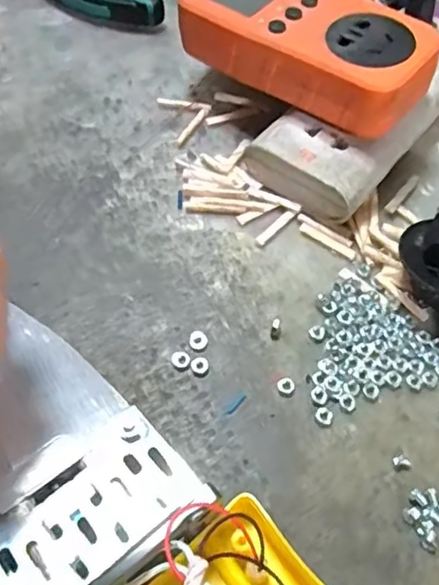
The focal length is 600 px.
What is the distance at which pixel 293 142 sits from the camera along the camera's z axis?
11.52 inches

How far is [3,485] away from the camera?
215 millimetres

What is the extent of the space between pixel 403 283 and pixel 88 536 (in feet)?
0.571

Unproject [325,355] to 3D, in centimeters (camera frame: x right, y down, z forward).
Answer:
(4.7, 2.8, 26.4)

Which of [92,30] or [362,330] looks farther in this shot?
[92,30]

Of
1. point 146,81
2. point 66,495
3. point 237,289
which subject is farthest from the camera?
point 146,81

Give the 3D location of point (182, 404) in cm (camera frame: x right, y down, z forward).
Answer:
(-1.5, 4.7, 25.3)

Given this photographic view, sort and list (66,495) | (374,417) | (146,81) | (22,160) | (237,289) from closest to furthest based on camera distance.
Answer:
(66,495) → (374,417) → (237,289) → (22,160) → (146,81)

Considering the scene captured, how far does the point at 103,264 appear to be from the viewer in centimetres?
28.6

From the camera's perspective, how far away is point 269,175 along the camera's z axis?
0.303 meters

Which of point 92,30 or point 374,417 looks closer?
point 374,417

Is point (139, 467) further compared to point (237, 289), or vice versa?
point (237, 289)

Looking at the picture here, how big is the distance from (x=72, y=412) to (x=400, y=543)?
0.134m

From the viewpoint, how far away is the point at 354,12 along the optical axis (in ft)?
0.959

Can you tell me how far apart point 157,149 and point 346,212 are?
0.108 m

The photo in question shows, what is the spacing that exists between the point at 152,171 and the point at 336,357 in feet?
0.448

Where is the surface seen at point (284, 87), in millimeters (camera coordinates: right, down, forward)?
(32, -102, 295)

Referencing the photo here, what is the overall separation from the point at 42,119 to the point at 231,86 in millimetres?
106

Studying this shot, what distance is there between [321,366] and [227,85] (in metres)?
0.176

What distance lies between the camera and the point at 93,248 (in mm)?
290

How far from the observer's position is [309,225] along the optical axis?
0.298 meters

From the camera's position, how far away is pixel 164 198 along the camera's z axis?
30.7 centimetres

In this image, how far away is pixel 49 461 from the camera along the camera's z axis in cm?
21.9
